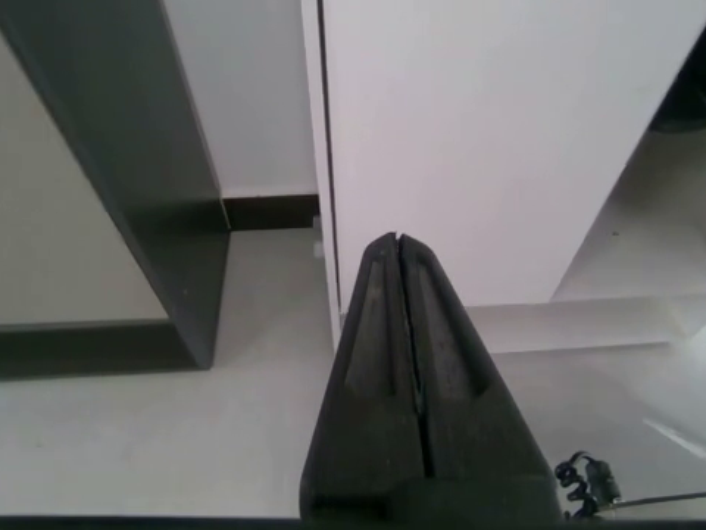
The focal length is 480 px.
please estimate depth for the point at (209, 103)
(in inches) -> Around 24.0 in.
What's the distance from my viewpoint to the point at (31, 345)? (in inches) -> 24.5 in.
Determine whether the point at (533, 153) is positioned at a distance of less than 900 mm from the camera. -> yes
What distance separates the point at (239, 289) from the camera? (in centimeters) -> Close to 71.1 cm.
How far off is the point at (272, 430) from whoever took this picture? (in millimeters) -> The depth is 586 mm.
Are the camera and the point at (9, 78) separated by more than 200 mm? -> yes
